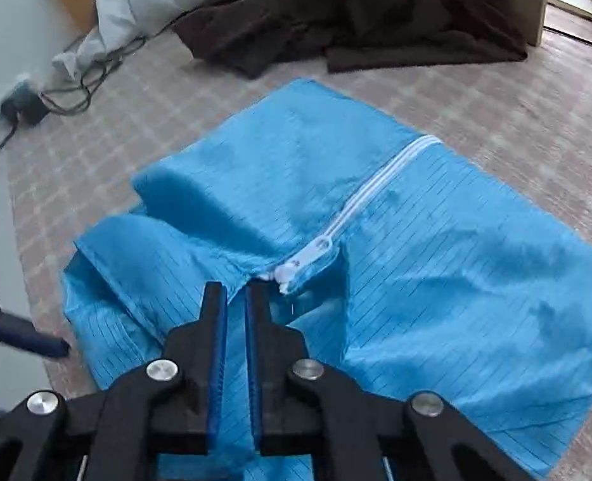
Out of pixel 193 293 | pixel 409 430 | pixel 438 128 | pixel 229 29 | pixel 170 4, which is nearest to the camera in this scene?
pixel 409 430

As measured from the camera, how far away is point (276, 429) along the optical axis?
0.07 meters

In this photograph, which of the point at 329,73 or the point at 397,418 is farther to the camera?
the point at 329,73

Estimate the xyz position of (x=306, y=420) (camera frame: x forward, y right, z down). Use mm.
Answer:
(73, 3, 36)

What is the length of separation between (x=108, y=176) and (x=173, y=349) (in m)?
0.29

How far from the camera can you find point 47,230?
1.017 feet

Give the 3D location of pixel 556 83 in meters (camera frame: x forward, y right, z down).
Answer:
(0.286, 0.250, -0.133)

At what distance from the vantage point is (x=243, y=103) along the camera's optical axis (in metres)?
0.35

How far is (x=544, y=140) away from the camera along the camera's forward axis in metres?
0.26

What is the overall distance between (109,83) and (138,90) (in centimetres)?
7.6

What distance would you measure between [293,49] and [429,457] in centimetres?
39.3

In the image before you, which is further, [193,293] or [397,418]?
[193,293]

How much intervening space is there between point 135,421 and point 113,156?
1.128ft

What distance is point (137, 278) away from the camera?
0.18 metres

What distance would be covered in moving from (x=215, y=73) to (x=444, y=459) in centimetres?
41.5

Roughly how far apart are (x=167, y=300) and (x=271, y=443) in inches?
4.66

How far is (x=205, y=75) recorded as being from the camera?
0.40 meters

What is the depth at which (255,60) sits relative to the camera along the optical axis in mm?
379

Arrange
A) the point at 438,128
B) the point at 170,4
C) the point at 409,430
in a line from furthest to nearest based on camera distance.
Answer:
1. the point at 170,4
2. the point at 438,128
3. the point at 409,430

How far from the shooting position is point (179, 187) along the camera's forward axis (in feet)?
0.77

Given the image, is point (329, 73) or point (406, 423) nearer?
point (406, 423)

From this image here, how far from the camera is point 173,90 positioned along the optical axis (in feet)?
1.29

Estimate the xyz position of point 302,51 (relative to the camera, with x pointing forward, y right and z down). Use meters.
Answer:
(0.371, 0.011, -0.193)
